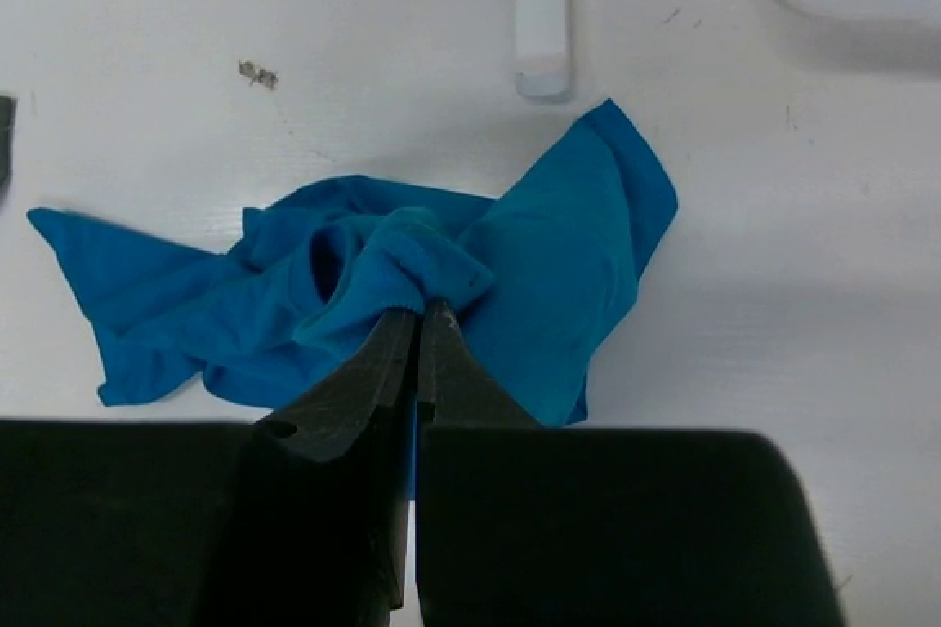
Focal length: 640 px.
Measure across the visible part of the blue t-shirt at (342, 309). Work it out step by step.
Real size ≈ 35.6 cm
Edge pixels: (101, 355), (654, 250)
Size in the image = √((654 - 101)² + (355 - 250)²) = 563 px
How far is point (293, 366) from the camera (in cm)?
36.5
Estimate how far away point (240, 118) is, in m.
0.42
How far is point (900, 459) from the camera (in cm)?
33.9
